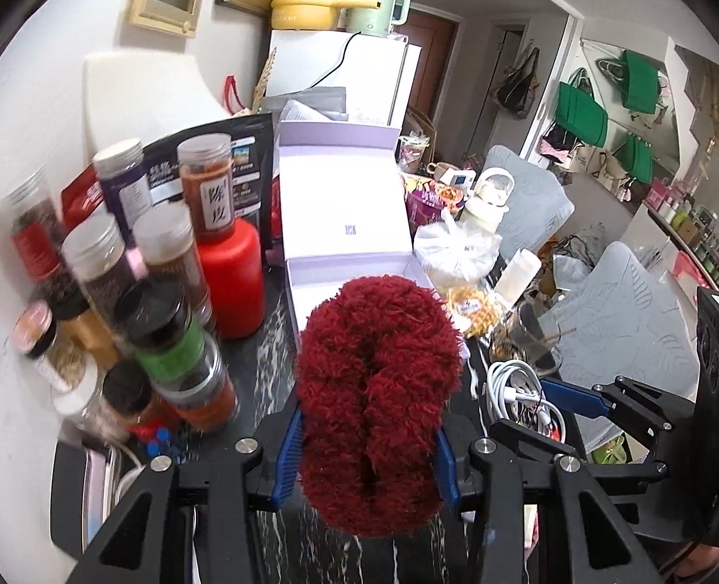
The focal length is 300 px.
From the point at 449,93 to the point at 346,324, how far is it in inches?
153.47

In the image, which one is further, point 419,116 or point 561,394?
point 419,116

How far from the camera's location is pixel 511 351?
396mm

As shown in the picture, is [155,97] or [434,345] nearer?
[434,345]

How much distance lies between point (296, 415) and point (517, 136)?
2.371 m

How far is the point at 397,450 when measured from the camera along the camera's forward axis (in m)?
0.082

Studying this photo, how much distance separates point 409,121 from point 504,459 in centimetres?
124.0

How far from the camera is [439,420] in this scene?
0.276 ft

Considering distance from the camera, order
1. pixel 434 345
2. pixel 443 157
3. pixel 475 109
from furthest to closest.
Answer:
pixel 443 157 → pixel 475 109 → pixel 434 345

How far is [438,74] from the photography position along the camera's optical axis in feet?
9.657

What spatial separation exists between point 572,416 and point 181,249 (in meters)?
0.620

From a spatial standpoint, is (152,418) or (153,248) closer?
(153,248)

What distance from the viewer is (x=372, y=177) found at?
0.517 metres

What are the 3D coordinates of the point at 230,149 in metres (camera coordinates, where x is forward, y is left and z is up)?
(0.265, 0.134, 0.151)

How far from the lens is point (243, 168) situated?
0.370 m

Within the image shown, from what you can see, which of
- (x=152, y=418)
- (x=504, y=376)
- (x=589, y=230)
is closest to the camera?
(x=504, y=376)

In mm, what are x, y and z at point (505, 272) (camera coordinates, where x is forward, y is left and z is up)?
(511, -274, 40)

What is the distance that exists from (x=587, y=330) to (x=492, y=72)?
2948mm

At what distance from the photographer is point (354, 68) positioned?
2.615 ft

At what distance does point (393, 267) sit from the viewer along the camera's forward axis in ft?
1.733

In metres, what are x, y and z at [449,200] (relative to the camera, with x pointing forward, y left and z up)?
(0.612, -0.197, 0.205)

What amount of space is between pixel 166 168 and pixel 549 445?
45.3cm

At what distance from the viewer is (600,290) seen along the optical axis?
0.578 metres
